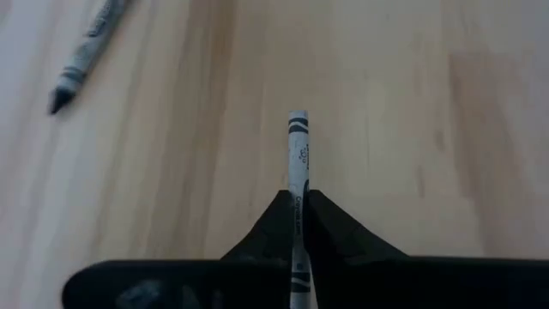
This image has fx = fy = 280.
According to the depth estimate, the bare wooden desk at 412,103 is 129 millimetres from the camera.
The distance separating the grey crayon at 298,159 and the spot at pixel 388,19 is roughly 95 millimetres.
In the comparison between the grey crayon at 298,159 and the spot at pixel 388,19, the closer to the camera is the grey crayon at 298,159.
